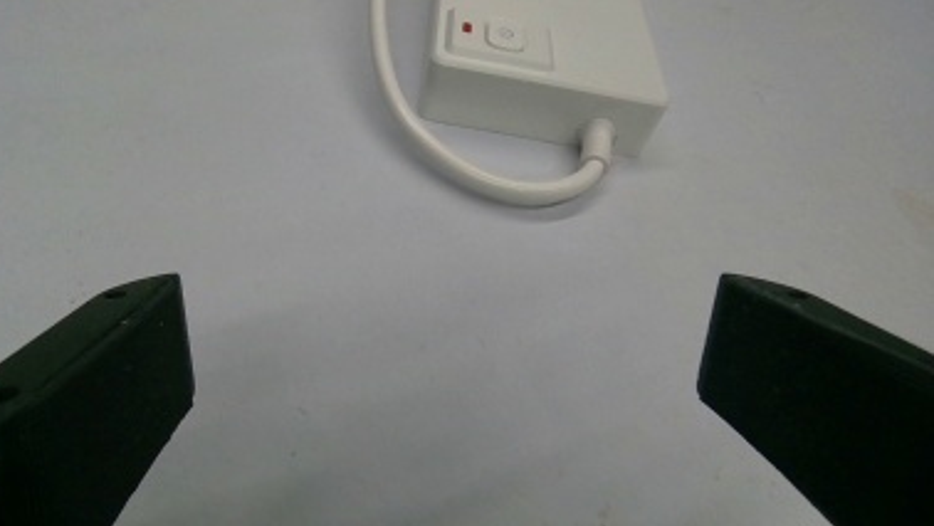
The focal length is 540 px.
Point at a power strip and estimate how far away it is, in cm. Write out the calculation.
Pixel: (542, 58)
Opposite edges: (433, 44), (660, 79)
Size in pixels = sqrt((660 - 433)^2 + (79 - 44)^2) = 230 px
Actual size ≈ 8.4 cm
Distance from the camera = focal length * actual size / size in pixels = 540 * 8.4 / 230 = 19.7 cm
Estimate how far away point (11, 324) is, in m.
0.133
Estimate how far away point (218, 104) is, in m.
0.187
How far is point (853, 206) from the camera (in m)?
0.209
